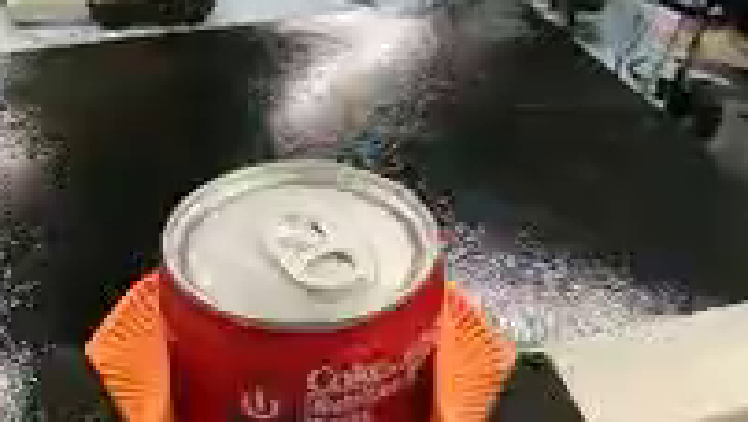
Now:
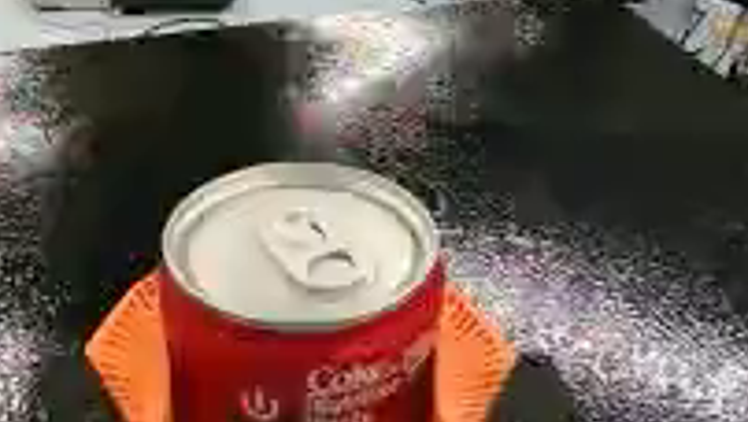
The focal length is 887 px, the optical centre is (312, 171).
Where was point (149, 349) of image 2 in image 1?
moved
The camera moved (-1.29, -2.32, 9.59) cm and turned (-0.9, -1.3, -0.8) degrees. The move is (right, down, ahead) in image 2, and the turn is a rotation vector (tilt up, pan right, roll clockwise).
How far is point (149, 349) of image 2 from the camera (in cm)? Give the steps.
In image 1: it moved, so can't triangulate
Depth by eye ~ 17.0 cm
